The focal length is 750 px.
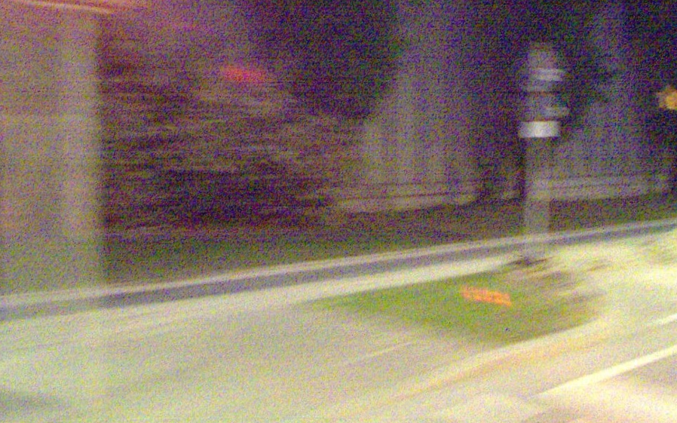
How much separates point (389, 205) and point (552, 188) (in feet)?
24.6

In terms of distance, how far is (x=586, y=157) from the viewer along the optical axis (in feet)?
84.5

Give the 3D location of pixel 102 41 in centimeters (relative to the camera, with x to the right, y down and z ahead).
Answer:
(-398, -275, 1234)

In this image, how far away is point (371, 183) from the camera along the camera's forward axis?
15.9 m

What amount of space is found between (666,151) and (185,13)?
2130 centimetres

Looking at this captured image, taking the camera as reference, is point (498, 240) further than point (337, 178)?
No

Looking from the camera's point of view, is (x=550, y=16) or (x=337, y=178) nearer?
(x=337, y=178)

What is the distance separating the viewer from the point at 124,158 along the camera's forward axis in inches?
498

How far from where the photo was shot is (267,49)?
16958 mm

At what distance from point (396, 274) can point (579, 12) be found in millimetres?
12825

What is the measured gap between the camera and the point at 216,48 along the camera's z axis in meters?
14.3

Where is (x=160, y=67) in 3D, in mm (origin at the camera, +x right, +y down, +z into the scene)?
(-3183, -2486, 13195)

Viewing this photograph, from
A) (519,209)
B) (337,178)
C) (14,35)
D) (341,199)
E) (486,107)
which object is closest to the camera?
(14,35)

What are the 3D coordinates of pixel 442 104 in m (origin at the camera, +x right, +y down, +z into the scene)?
(2.91, -2.90, 20.91)

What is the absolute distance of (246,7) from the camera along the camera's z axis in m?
16.5

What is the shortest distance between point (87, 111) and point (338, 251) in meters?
4.80

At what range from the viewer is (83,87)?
12.0 meters

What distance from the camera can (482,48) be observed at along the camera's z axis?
71.8ft

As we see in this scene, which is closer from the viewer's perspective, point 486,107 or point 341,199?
point 341,199

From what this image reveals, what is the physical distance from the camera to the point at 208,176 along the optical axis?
13821 mm

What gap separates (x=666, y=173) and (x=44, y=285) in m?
26.6

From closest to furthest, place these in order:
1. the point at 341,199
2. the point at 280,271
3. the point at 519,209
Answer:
the point at 280,271, the point at 341,199, the point at 519,209

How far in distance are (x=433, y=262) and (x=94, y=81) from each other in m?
6.56
